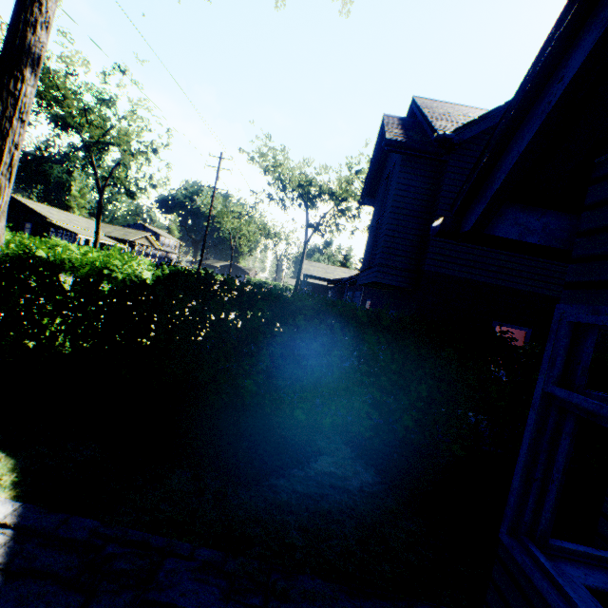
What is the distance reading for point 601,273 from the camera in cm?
171

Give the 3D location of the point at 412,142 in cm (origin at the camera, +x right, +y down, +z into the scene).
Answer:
(290, -430, 811)

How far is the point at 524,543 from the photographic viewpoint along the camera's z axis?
1.89 meters

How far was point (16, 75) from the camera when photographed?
194 inches

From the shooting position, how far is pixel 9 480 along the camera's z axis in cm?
286

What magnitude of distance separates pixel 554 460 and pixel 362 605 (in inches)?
72.4

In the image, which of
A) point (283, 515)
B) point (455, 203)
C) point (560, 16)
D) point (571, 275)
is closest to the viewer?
point (560, 16)

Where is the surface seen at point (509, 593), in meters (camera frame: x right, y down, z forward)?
(1.27, 1.78, 1.87)

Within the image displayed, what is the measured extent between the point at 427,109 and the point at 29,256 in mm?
12185

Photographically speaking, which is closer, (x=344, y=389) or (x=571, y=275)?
(x=571, y=275)

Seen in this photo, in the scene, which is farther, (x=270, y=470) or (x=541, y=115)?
(x=270, y=470)

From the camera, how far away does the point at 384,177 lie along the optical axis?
11.4 metres

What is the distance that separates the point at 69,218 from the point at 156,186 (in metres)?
18.2

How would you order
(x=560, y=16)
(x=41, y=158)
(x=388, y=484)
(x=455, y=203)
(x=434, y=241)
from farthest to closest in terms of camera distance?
1. (x=41, y=158)
2. (x=434, y=241)
3. (x=388, y=484)
4. (x=455, y=203)
5. (x=560, y=16)

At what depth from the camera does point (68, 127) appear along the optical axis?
110 feet

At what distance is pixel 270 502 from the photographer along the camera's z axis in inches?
130

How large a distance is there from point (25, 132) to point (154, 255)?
7599 centimetres

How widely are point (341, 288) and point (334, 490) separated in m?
36.9

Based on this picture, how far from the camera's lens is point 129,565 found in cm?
231

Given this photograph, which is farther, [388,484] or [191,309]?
[191,309]

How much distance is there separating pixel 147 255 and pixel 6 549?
256 feet

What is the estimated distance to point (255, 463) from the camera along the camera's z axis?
3.83 m

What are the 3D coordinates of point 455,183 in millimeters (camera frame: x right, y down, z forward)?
(4034, -3200, 8094)
